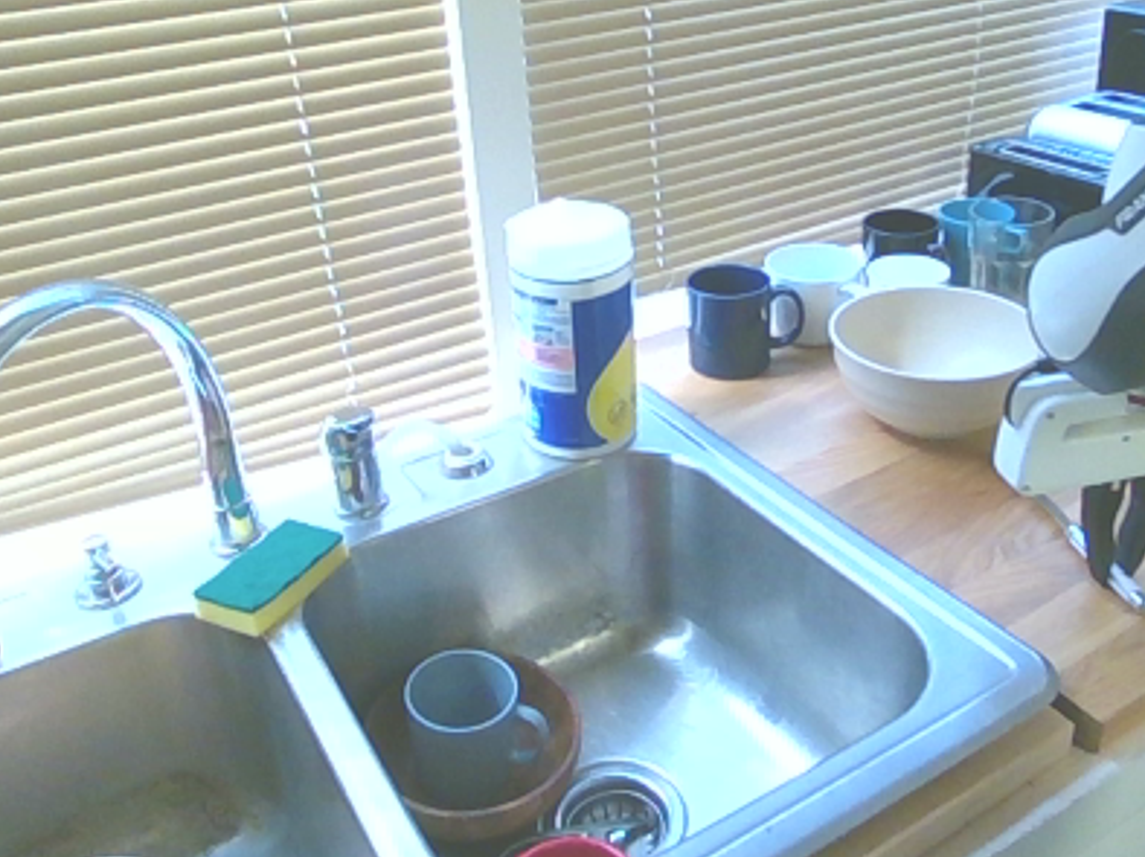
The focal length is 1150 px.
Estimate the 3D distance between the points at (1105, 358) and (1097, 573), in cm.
28.9
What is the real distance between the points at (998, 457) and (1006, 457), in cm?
1.1
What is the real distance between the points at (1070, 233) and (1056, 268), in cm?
2.1
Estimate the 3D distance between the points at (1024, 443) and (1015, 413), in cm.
2.0
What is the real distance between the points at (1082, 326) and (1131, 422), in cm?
19.9
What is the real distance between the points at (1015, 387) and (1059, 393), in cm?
2.8
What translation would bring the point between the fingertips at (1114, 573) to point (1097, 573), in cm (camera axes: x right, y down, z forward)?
-2.0, -0.4, -1.8
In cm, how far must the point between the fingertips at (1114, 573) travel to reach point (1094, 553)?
4.0
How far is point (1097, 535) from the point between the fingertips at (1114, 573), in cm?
5.6
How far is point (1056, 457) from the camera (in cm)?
77.0
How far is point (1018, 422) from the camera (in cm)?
76.4
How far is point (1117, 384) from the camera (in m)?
0.621
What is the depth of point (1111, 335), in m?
0.604
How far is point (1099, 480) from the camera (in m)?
0.789
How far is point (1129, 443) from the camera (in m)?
0.778
